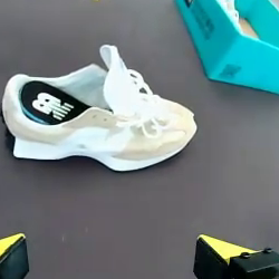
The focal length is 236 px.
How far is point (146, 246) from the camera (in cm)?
31.6
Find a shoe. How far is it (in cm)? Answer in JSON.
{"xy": [107, 132], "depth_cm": 28.8}
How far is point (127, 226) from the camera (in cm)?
32.4
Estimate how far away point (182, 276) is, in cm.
30.3
